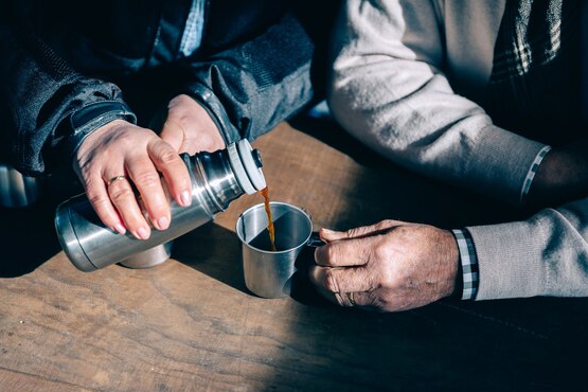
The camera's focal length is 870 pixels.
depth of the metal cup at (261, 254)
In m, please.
Depth: 0.896m.

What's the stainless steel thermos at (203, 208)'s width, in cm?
Somewhere near 8.2cm.

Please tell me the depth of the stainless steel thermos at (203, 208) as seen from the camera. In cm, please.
Around 86.0cm.

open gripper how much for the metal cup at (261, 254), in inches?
Around 3.2in across.

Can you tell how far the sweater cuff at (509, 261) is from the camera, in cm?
That's 90.7cm.

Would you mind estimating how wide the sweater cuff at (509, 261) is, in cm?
I'd say 7.8cm.

